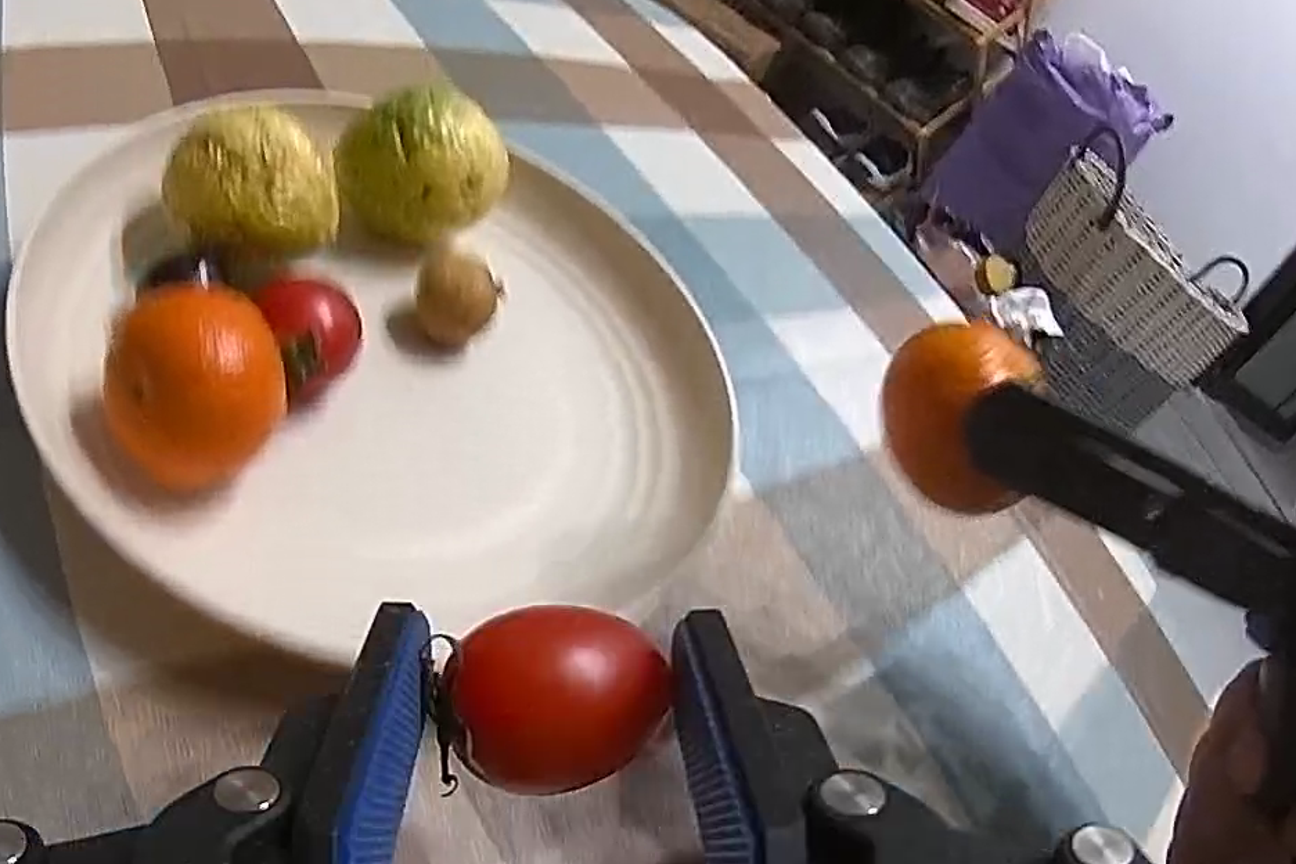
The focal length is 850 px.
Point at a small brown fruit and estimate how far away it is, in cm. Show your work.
Position in the image: (460, 294)
Opposite edges: (435, 343), (472, 253)
Apparent size = sqrt((472 - 435)^2 + (343 - 253)^2) = 97 px
Physical size: about 2.7 cm
Distance from the camera = focal length * physical size / apparent size = 850 * 2.7 / 97 = 23.7 cm
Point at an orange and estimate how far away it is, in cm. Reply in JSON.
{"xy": [191, 375], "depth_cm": 16.2}
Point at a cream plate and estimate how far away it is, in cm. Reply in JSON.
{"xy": [553, 463], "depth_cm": 23.6}
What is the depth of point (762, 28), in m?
1.582
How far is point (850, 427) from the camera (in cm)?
31.2
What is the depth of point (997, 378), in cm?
15.2
